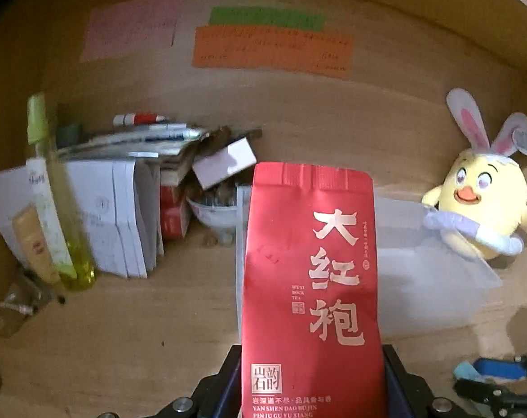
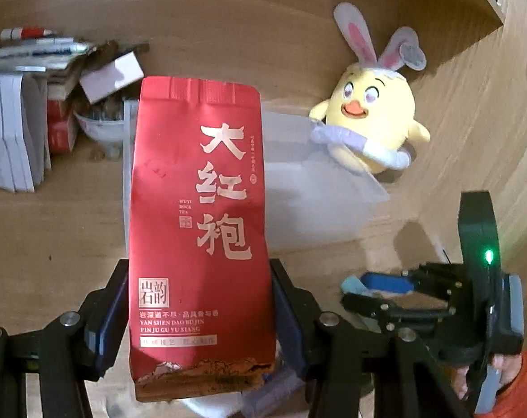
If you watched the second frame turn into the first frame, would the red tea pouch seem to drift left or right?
Right
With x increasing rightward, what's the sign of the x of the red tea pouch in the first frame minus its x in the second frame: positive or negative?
Positive
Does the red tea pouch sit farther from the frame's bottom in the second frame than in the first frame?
Yes
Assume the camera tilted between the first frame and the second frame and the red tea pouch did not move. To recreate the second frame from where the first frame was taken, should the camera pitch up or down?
Down
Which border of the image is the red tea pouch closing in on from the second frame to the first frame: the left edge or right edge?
Right edge
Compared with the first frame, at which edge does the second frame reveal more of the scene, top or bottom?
Bottom
